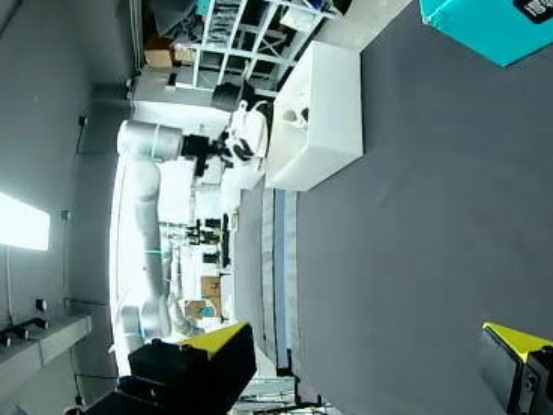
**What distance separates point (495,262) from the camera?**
That's 338 mm.

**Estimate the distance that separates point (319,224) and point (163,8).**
Around 3355 mm, point to point.

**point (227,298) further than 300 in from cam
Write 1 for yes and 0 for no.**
0

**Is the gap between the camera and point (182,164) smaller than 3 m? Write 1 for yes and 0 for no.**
0

